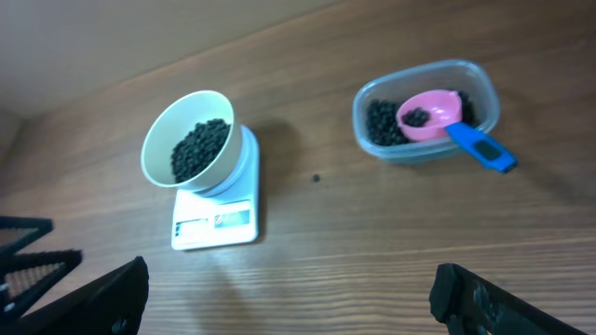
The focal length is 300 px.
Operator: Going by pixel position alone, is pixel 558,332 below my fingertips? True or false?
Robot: True.
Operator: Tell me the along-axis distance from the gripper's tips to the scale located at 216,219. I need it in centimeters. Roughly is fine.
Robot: Looks like 32 centimeters.
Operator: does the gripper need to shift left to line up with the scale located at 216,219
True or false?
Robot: True.
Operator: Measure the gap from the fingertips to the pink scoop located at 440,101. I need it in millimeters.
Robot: Distance is 372 millimeters.
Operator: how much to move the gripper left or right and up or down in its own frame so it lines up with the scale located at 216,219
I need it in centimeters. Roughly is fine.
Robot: Go 13 centimeters left and 20 centimeters down.
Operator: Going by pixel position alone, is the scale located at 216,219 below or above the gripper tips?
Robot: The scale located at 216,219 appears above the gripper tips in the 2D image.
